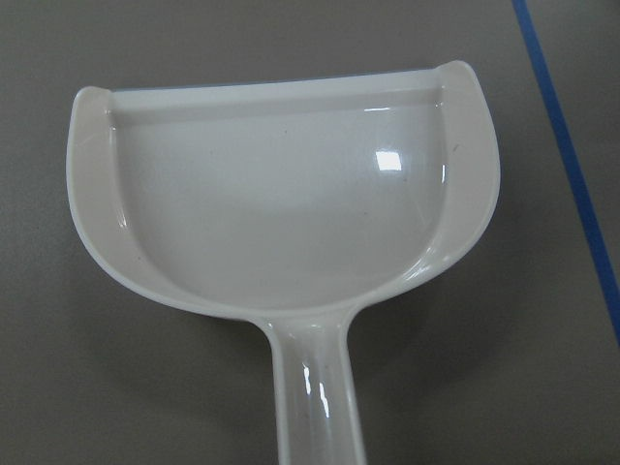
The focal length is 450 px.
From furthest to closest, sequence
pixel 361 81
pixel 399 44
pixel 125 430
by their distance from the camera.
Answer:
pixel 399 44
pixel 361 81
pixel 125 430

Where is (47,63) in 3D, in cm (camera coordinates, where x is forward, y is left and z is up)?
(29.9, 17.5, 11.4)

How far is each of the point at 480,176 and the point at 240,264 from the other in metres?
0.14

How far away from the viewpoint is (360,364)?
24.4cm

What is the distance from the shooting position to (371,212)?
0.861 feet

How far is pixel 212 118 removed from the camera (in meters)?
0.28

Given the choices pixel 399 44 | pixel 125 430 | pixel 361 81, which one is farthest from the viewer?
pixel 399 44

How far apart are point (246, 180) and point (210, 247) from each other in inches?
1.77

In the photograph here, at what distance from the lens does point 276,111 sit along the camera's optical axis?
11.10 inches

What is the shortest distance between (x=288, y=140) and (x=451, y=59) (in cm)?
13.4

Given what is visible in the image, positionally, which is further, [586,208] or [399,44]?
[399,44]

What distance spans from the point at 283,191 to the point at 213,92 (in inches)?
3.22

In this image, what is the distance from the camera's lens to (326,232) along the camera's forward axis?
0.847ft

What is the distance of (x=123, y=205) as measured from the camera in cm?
26.0

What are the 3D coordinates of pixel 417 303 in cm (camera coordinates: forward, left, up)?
(25.6, -6.0, -3.9)

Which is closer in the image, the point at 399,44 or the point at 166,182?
the point at 166,182

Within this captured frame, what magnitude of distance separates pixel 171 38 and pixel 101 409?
0.24 m

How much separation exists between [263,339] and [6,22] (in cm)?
28.1

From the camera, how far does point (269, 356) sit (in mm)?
244

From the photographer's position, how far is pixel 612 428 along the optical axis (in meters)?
0.24

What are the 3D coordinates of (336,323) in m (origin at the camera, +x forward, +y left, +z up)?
(0.208, -0.012, -0.041)

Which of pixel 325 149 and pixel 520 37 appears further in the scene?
pixel 520 37

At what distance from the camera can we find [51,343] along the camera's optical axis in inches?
9.47
